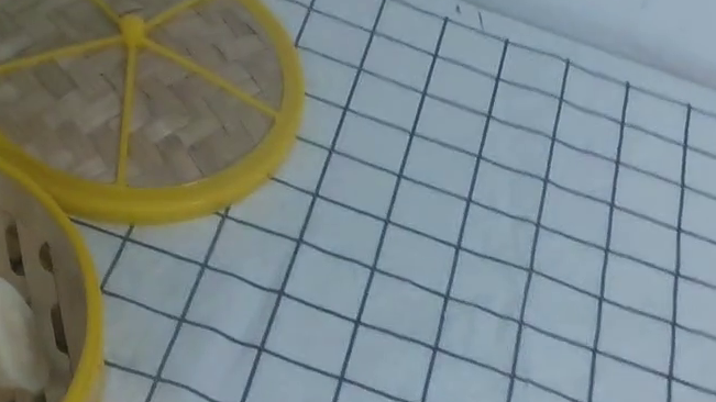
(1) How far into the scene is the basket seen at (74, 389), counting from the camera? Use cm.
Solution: Roughly 44.0 cm
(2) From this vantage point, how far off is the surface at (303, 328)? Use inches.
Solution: Roughly 22.3 in
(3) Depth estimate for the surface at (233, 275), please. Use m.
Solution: Roughly 0.577 m
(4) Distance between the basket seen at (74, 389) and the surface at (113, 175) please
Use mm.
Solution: Roughly 163 mm
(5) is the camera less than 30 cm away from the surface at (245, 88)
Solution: Nope
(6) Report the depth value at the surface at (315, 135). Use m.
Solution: Roughly 0.659 m
